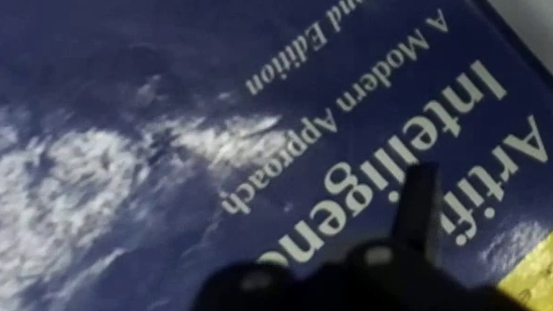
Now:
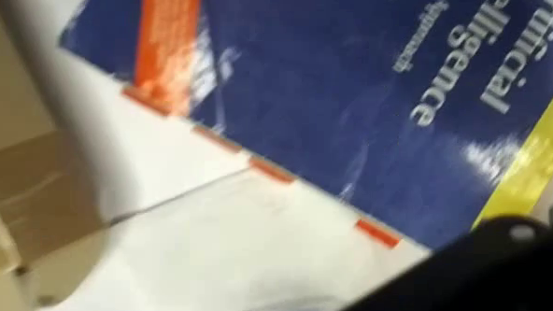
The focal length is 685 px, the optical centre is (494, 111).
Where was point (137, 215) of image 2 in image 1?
out of view
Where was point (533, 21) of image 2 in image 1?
[466, 182]
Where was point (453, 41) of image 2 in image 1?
[330, 185]
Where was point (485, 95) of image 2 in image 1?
hidden
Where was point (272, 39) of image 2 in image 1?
[31, 110]
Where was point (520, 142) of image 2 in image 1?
out of view
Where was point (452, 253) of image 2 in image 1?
on the gripper
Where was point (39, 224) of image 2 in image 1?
out of view
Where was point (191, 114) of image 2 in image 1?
out of view
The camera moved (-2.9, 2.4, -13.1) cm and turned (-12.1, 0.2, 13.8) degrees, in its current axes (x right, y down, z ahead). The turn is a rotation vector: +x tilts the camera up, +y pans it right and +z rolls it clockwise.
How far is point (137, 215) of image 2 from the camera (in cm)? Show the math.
Match in image 1: out of view, so can't triangulate
Estimated depth ≈ 37.4 cm
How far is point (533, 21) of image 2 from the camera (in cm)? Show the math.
Match in image 1: (466, 182)
Lens distortion: small
Without the rotation = (466, 182) rotated by (12.1, -0.2, -13.8) degrees = (464, 43)
Shift in x = 464 - 533 = -69 px
Pixels from centre = 464 - 494 = -30 px
Depth = (focal length * move right - pixels from centre * move ahead) / shift = (685 * (-2.9) - (-30) * (-13.1)) / (-69) = (-1986.5 - 393) / (-69) = -2379.5 / (-69) = 34.5 cm
